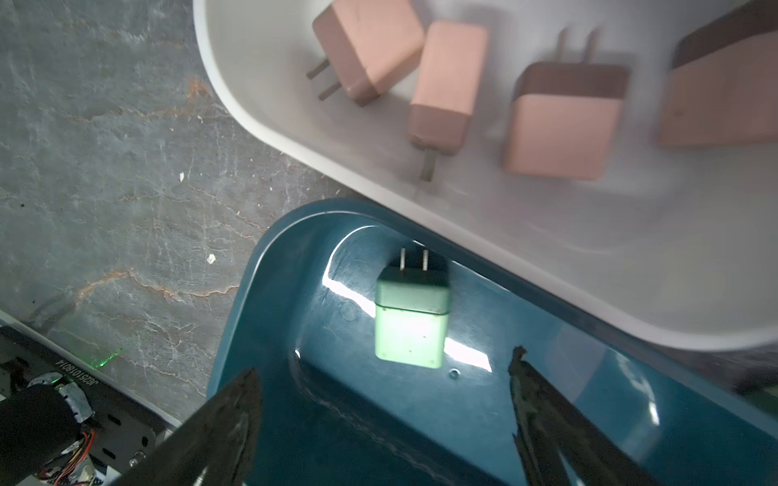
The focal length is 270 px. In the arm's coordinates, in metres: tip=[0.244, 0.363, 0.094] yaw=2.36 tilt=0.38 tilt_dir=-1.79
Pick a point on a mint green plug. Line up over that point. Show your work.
Mint green plug: pixel (411, 290)
Where the gripper would land: (407, 317)
Offset right in the picture ~ 0.001 m
Offset up in the picture ~ 0.016 m
Picture right, in the arm's axes = (cos(yaw), sin(yaw)) = (cos(2.36), sin(2.36)) = (-0.710, 0.704)
Picture up, in the arm's axes = (-sin(yaw), cos(yaw)) = (-0.704, -0.710)
Move = offset right * picture right + offset up * picture up = 0.001 * (-0.710, 0.704) + 0.016 * (-0.704, -0.710) = (-0.012, -0.011) m
New position = tip + move = (0.244, 0.363) + (-0.012, -0.011) = (0.232, 0.352) m
Distance to move = sqrt((-0.012)**2 + (-0.011)**2) = 0.016 m
Already lined up (within 0.02 m)? 0.016 < 0.02, so yes
